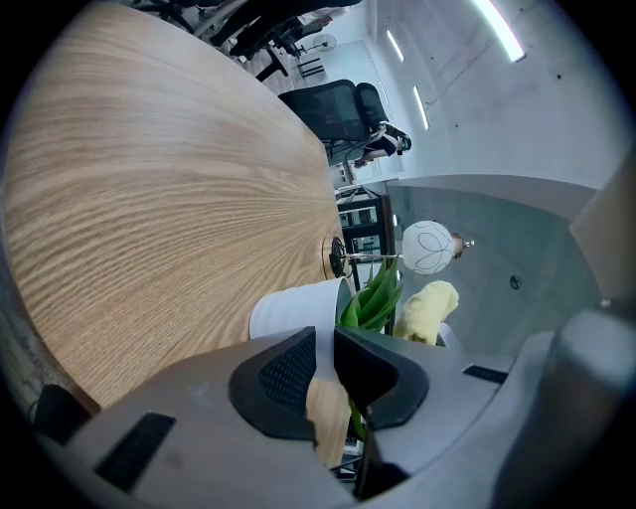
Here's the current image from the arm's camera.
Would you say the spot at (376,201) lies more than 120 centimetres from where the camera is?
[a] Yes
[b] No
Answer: b
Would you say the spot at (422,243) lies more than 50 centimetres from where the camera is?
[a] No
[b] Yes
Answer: a
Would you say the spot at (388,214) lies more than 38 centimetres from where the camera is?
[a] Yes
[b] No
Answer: a
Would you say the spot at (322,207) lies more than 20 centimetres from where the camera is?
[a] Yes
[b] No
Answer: a
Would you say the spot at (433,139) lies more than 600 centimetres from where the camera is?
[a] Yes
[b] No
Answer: b
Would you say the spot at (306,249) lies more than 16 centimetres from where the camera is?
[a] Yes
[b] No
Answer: a
